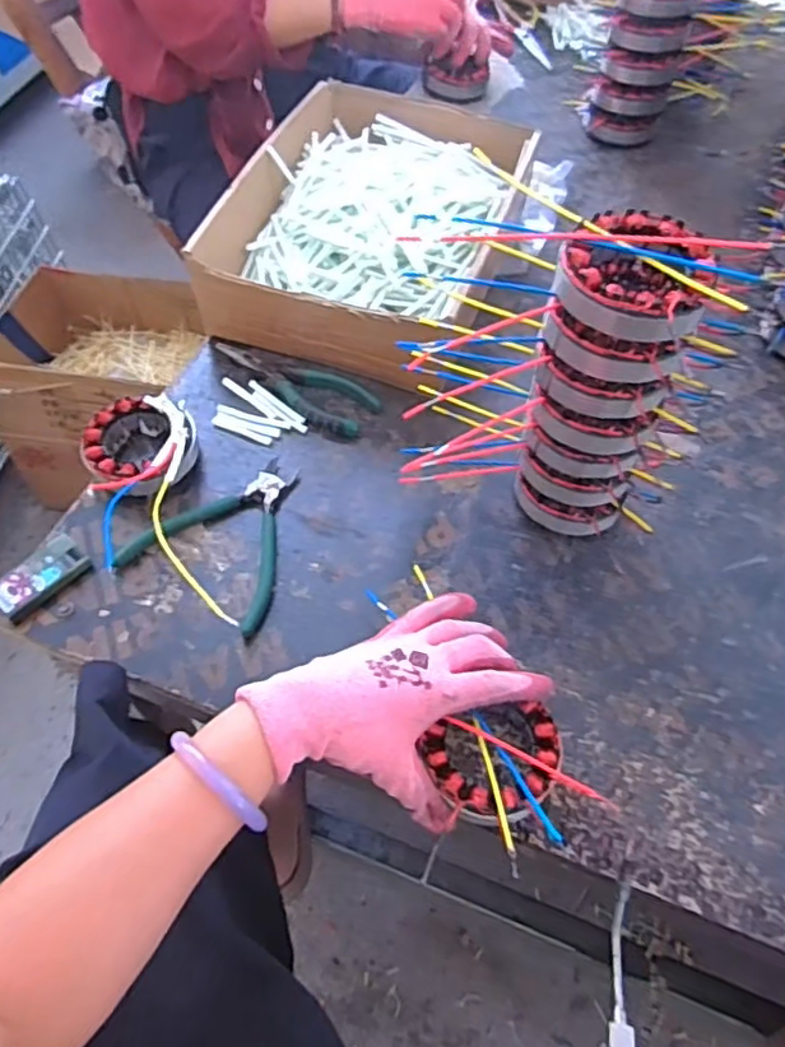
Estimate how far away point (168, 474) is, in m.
0.51
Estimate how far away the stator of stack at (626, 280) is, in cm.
41.3
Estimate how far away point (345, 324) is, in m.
0.66
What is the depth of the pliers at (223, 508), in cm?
55.7
